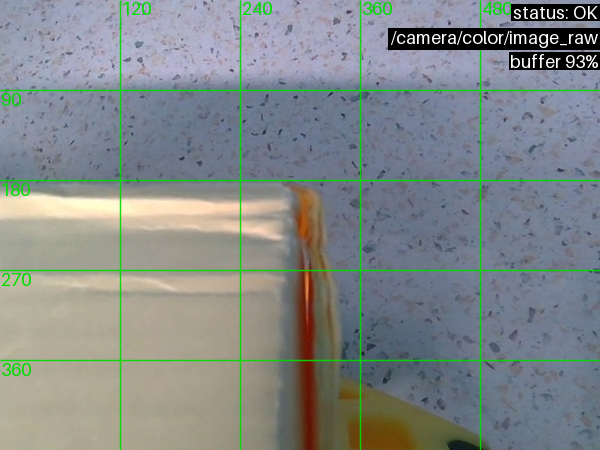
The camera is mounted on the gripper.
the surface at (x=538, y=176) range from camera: 143 mm
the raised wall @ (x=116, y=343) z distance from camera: 113 mm
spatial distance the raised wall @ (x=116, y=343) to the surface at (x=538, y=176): 144 mm
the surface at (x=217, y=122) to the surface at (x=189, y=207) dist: 48 mm
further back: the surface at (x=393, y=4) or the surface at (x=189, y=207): The surface at (x=393, y=4)
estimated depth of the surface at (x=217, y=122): 176 mm
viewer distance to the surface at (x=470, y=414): 126 mm
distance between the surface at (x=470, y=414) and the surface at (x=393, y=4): 158 mm
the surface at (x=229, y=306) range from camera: 119 mm
